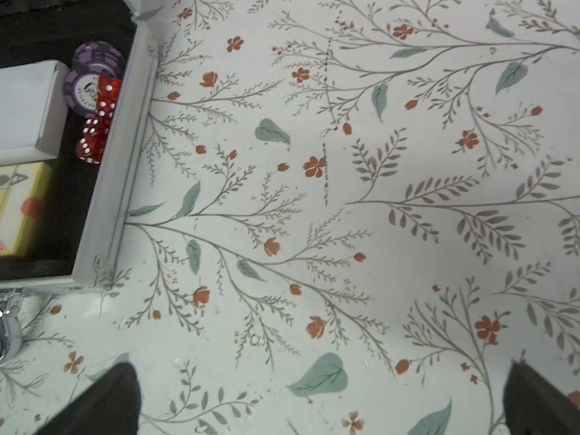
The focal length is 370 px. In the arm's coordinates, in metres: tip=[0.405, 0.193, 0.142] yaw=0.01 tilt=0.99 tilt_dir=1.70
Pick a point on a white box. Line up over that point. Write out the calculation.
White box: pixel (12, 123)
Going straight down, the gripper lands at: (366, 395)
Offset right in the image ≈ -0.265 m
Offset up in the image ≈ 0.174 m
Image right, in the arm's axes = (cos(yaw), sin(yaw)) = (cos(0.01), sin(0.01)) = (1.000, 0.010)
Image up, in the arm's axes = (-sin(yaw), cos(yaw)) = (-0.010, 1.000)
Move = offset right * image right + offset up * image up = -0.265 * (1.000, 0.010) + 0.174 * (-0.010, 1.000) = (-0.267, 0.171) m
Target = tip + move = (0.405, 0.193) + (-0.267, 0.171) = (0.138, 0.364) m
Distance to move = sqrt((-0.267)^2 + 0.171^2) = 0.317 m
Already lined up (within 0.02 m)? 0.317 >= 0.02, so no
